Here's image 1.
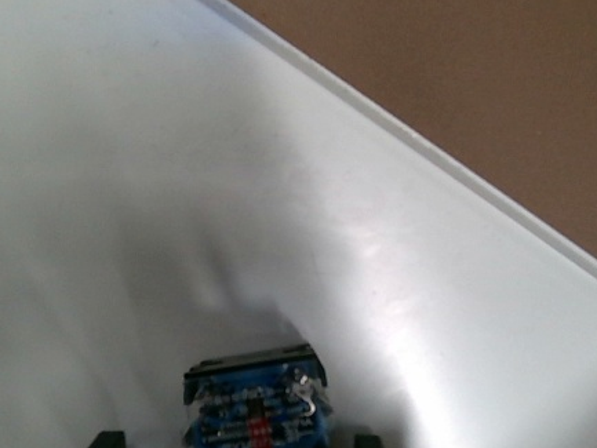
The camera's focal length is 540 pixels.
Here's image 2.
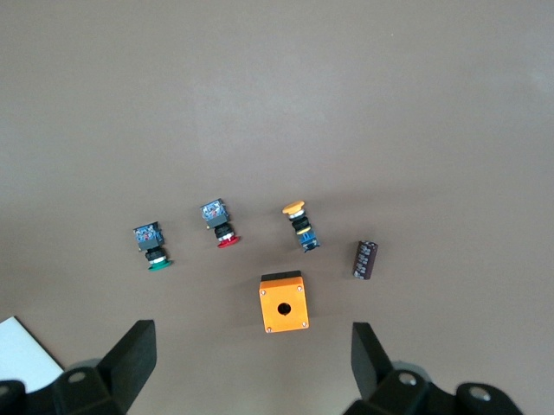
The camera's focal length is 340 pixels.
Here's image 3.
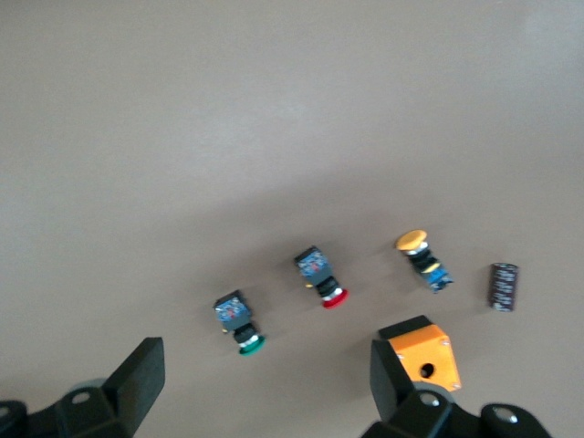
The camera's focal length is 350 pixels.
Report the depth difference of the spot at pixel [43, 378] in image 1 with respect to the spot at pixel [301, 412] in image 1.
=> ~2.6 centimeters
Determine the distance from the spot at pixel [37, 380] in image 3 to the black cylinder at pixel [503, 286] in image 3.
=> ~64.2 centimeters
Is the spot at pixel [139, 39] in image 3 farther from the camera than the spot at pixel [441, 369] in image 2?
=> No
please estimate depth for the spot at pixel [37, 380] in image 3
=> ~47.1 centimeters
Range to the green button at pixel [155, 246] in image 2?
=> ~55.9 centimeters
